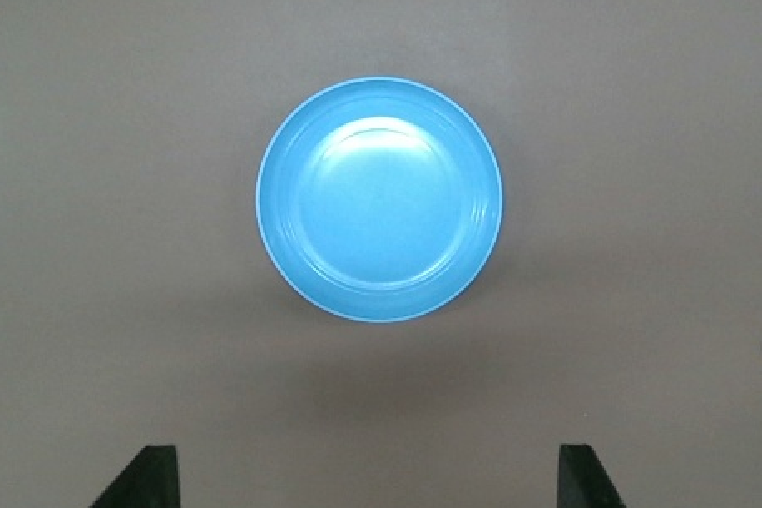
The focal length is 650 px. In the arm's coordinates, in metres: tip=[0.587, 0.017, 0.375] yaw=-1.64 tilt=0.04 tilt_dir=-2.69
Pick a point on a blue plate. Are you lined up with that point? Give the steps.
Blue plate: at (381, 200)
Where the gripper would land: (390, 236)
Error right in the picture ~ -0.006 m
Error up in the picture ~ 0.030 m
Picture right, in the arm's axes = (cos(yaw), sin(yaw)) = (cos(-1.64), sin(-1.64)) = (-0.069, -0.998)
Picture up, in the arm's axes = (-sin(yaw), cos(yaw)) = (0.998, -0.069)
Move = error right * picture right + error up * picture up = -0.006 * (-0.069, -0.998) + 0.030 * (0.998, -0.069) = (0.030, 0.004) m
Target = tip + move = (0.587, 0.017) + (0.030, 0.004) = (0.617, 0.021) m
Length of the move = sqrt(0.030**2 + 0.004**2) = 0.030 m
Lined up (within 0.02 m)? 0.030 >= 0.02, so no
